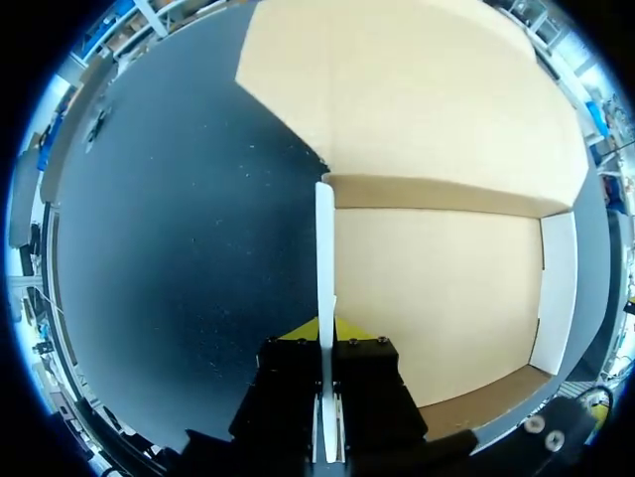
Q: How far are the point at [463, 215] and the point at [189, 379] from each other? Give it in cm. Use a full sentence.
A: The 3D distance between the point at [463, 215] and the point at [189, 379] comes to 22.9 cm.
Q: How far are the point at [182, 223] and the point at [356, 85] from each other? Give it in cm. Use a full sentence.
A: The 3D distance between the point at [182, 223] and the point at [356, 85] comes to 15.4 cm.
Q: How far are the point at [453, 312] and the point at [400, 96] from each other? Give it in cm. Use a full sentence.
A: The 3D distance between the point at [453, 312] and the point at [400, 96] comes to 14.9 cm.
Q: What's the camera depth reading for the point at [400, 96]? Give it in cm. Tell me briefly.
A: The camera depth at the point at [400, 96] is 11.2 cm.
Q: What distance is the point at [453, 312] from the camera at? Give it in cm. Use a full sentence.
A: Seen from the camera, the point at [453, 312] lies at a depth of 10.8 cm.
Q: How far is the point at [430, 281] from me, looking through this camera? Give it in cm. Use a full sentence.
A: The distance from the camera to the point at [430, 281] is 10.9 cm.
Q: Quick one: depth of the point at [356, 85]? Give it in cm. Use a full sentence.
A: From the look of it, the point at [356, 85] is 11.4 cm from the camera.
Q: Along the viewing direction, how far away is the point at [463, 215]? Give it in cm. Use a full sentence.
A: The range from the camera to the point at [463, 215] is 10.9 cm.
